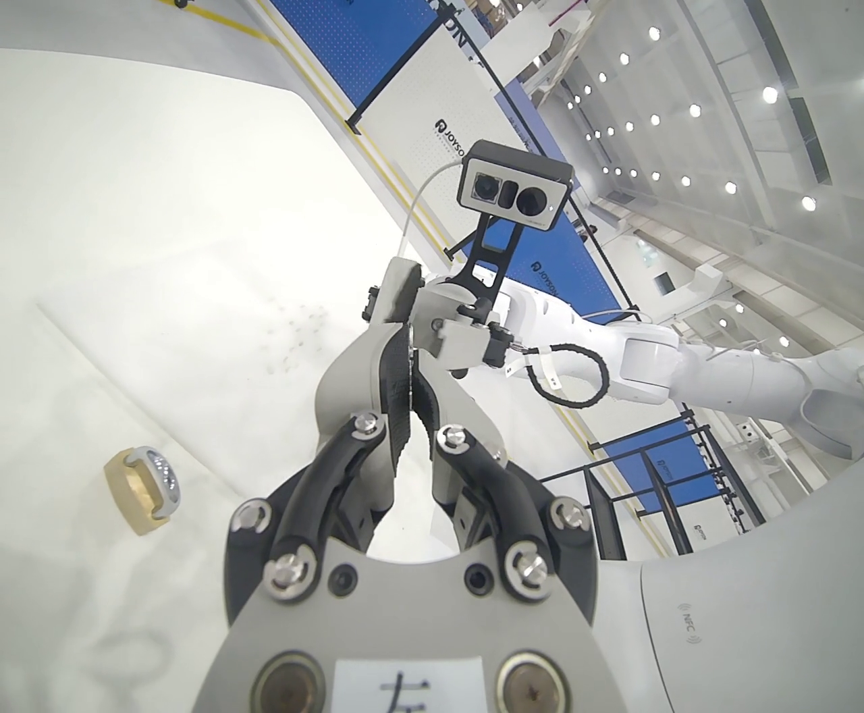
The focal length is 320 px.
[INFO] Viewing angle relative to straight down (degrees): 63
